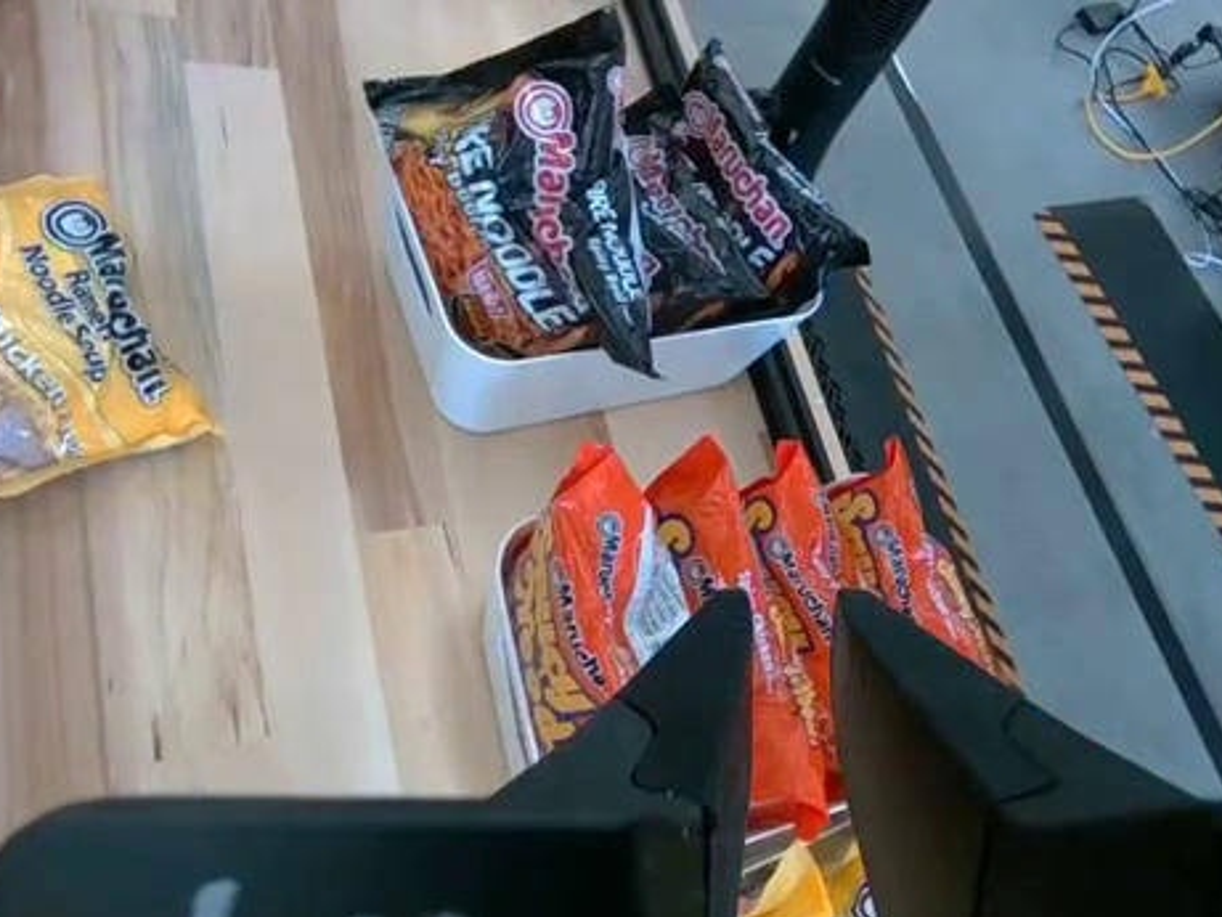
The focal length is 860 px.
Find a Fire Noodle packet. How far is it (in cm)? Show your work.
Position in the image: (499, 131)
Edge pixels: (492, 58), (582, 346)
Span in pixels = √((582 - 492)² + (346 - 58)²) = 302 px
Real span ≈ 13.4 cm
Depth = focal length × real span / span in pixels = 860 × 13.4 / 302 = 38.2 cm
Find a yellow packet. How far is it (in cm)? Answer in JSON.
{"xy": [22, 385], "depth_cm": 32.2}
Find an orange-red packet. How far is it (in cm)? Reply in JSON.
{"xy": [600, 610], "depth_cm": 26.6}
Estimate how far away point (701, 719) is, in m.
0.071
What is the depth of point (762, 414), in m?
0.504
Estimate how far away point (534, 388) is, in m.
0.407
